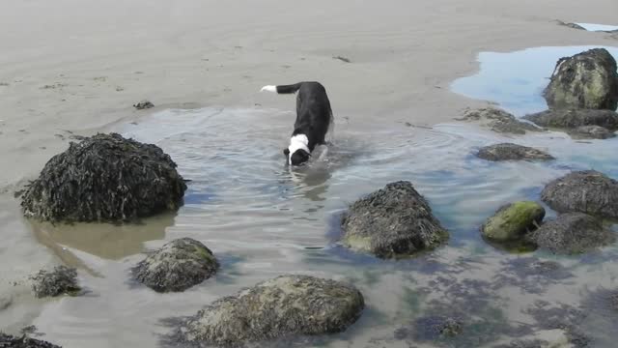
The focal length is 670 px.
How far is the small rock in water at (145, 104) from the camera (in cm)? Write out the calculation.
Endpoints: (133, 106), (153, 103)
Real size ≈ 27.9 cm
Size in pixels = √((153 - 133)² + (106 - 103)²) = 20 px
Distance from the camera = focal length · real size / size in pixels = 670 · 27.9 / 20 = 934.6 cm
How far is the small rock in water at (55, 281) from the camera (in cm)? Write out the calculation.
Endpoints: (31, 286), (77, 276)
Real size ≈ 31.8 cm
Size in pixels = √((77 - 31)² + (286 - 276)²) = 47 px
Distance from the camera = focal length · real size / size in pixels = 670 · 31.8 / 47 = 453.3 cm
